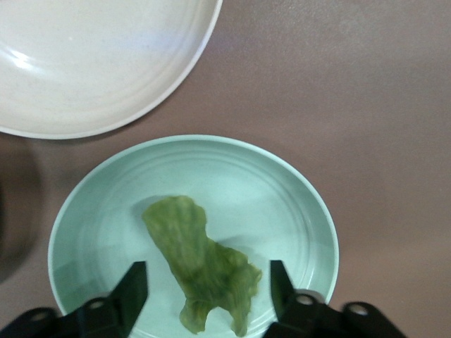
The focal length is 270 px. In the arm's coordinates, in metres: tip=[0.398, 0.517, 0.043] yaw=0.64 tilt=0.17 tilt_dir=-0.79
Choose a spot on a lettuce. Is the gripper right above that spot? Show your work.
Lettuce: pixel (200, 265)
Going straight down, the gripper lands at: (210, 228)
Error right in the picture ~ -0.008 m
Error up in the picture ~ -0.017 m
Picture right, in the arm's axes = (cos(yaw), sin(yaw)) = (cos(0.64), sin(0.64)) = (0.802, 0.597)
Picture up, in the arm's axes = (-sin(yaw), cos(yaw)) = (-0.597, 0.802)
Move = error right * picture right + error up * picture up = -0.008 * (0.802, 0.597) + (-0.017) * (-0.597, 0.802) = (0.004, -0.018) m
Goal = tip + move = (0.398, 0.517) + (0.004, -0.018) = (0.402, 0.499) m
Length of the move = sqrt(0.004**2 + (-0.018)**2) = 0.018 m
Lined up (within 0.02 m)? 0.018 < 0.02, so yes
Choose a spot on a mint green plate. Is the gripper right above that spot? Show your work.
Mint green plate: pixel (282, 204)
Going straight down, the gripper lands at: (210, 228)
Error right in the picture ~ 0.054 m
Error up in the picture ~ 0.021 m
Picture right, in the arm's axes = (cos(yaw), sin(yaw)) = (cos(0.64), sin(0.64)) = (0.802, 0.597)
Picture up, in the arm's axes = (-sin(yaw), cos(yaw)) = (-0.597, 0.802)
Move = error right * picture right + error up * picture up = 0.054 * (0.802, 0.597) + 0.021 * (-0.597, 0.802) = (0.031, 0.049) m
Goal = tip + move = (0.398, 0.517) + (0.031, 0.049) = (0.429, 0.566) m
Length of the move = sqrt(0.031**2 + 0.049**2) = 0.058 m
Lined up (within 0.02 m)? 0.058 >= 0.02, so no
